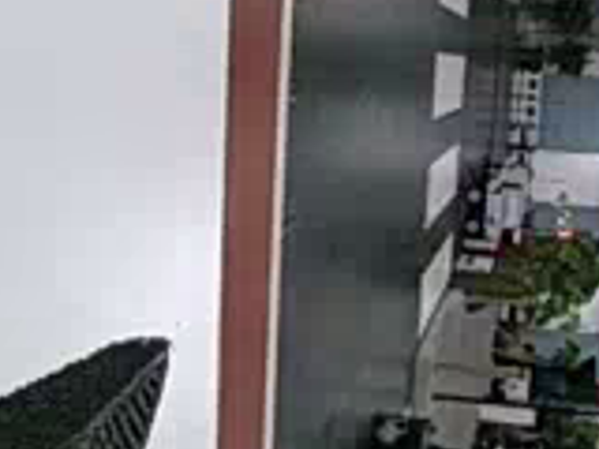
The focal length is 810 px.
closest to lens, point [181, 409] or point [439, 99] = Point [181, 409]
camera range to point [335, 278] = 4.13 m
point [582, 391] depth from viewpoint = 6.64 m
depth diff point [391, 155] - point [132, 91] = 4.72 m
